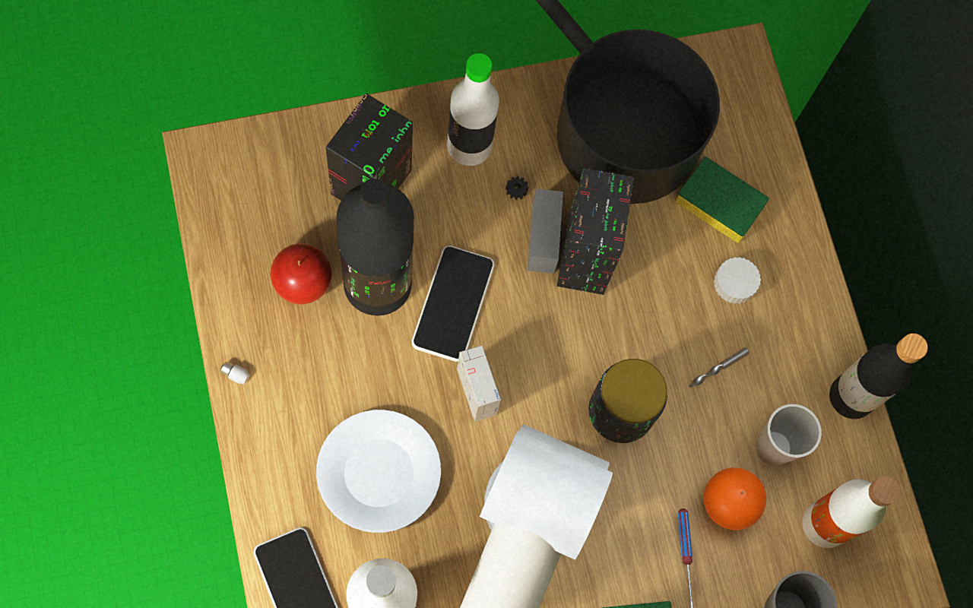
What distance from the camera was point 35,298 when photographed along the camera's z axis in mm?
2451

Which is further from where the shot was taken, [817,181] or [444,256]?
[817,181]

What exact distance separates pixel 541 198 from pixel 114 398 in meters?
0.949

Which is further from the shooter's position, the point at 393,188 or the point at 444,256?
the point at 444,256

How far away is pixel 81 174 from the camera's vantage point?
2525mm

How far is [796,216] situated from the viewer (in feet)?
6.253

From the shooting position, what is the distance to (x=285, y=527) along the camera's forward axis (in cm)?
173.9

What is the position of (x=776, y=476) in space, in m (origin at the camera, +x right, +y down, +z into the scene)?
(0.364, 0.216, 1.796)

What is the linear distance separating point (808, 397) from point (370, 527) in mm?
581

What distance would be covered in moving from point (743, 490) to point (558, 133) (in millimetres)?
532

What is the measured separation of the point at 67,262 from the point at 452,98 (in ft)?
3.272

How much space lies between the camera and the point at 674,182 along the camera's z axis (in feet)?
6.110

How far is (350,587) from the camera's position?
1532mm

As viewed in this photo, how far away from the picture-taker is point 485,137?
71.92 inches

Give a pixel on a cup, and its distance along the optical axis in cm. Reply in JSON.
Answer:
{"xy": [788, 435], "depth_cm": 179.8}

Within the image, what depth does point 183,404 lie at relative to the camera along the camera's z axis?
2.410 meters

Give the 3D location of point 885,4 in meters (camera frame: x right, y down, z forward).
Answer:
(0.555, -0.416, 1.988)
